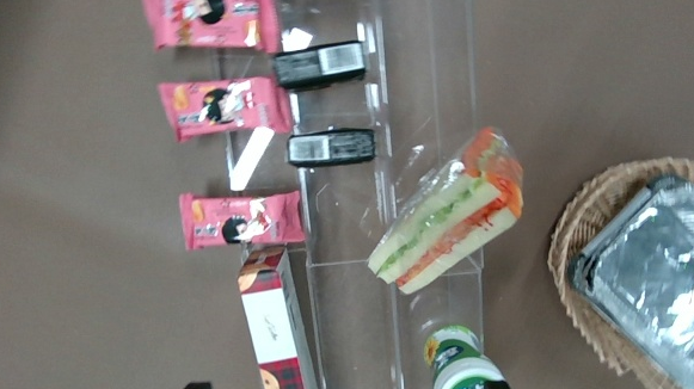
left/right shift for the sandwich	5.8 centimeters right.
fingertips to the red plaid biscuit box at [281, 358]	32.1 centimeters.
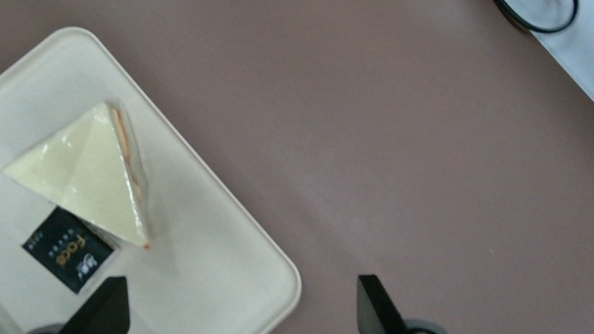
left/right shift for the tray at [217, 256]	4.7 centimeters left.
